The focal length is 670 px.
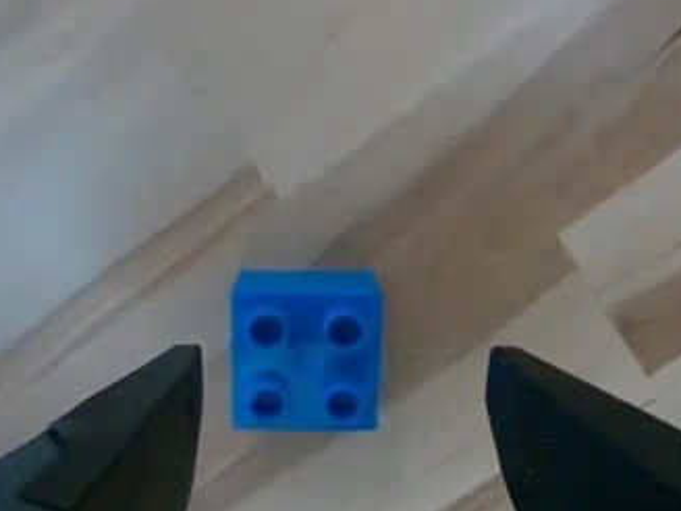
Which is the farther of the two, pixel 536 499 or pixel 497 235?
pixel 497 235

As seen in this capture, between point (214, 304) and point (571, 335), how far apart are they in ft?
0.279

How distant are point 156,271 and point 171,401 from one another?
0.075 meters

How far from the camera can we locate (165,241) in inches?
6.00

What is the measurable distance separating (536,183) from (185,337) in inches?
3.48

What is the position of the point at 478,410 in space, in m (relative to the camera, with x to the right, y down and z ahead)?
(0.033, 0.038, 0.166)

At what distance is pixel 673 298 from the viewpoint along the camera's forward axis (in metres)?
0.163

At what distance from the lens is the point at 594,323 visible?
0.163 m

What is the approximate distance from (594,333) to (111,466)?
0.424 ft

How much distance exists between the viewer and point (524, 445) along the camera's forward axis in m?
0.095

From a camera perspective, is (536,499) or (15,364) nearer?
(536,499)

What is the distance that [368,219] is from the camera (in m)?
0.155

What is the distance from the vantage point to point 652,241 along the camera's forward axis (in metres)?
0.160

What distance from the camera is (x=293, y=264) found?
0.156 metres

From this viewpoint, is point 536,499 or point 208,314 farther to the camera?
point 208,314

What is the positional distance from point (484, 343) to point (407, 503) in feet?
0.149

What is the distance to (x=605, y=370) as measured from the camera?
166mm

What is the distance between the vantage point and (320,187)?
0.153 metres

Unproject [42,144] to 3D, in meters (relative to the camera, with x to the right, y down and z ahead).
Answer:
(-0.067, -0.025, 0.146)

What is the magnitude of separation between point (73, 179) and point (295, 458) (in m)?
0.085

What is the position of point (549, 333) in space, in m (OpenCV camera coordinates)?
(0.049, 0.019, 0.163)
